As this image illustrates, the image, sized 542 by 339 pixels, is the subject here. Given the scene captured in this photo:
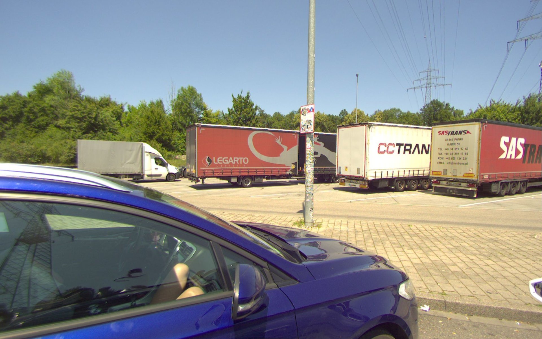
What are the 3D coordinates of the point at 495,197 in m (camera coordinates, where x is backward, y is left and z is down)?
(-14.48, -11.60, 1.28)

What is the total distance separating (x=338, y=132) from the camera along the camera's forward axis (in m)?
17.6

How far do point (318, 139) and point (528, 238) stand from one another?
16.9 metres

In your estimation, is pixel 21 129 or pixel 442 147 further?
pixel 21 129

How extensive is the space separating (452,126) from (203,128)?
1440cm

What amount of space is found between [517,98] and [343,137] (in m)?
34.5

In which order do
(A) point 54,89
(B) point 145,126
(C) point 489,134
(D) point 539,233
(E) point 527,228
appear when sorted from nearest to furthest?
(D) point 539,233
(E) point 527,228
(C) point 489,134
(B) point 145,126
(A) point 54,89

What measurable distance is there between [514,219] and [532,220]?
18.7 inches

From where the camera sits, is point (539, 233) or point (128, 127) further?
point (128, 127)

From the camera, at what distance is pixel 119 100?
4564 cm

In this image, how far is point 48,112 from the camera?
42.2m

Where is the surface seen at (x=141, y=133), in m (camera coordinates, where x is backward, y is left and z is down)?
(-37.43, 17.81, -4.88)

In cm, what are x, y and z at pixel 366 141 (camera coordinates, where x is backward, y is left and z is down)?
(-1583, -532, -163)

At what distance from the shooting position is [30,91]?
5056cm

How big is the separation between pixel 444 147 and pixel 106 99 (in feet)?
155

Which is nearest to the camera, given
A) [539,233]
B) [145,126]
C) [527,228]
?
[539,233]

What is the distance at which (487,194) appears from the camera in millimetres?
15488

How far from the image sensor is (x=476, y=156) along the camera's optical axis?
1419cm

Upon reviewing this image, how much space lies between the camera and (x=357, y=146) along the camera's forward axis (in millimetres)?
16250

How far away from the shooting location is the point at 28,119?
38.2 m

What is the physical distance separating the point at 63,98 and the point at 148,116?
1495cm

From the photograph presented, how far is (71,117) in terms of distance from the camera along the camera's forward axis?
3672 cm

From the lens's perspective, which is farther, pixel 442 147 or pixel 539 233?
pixel 442 147
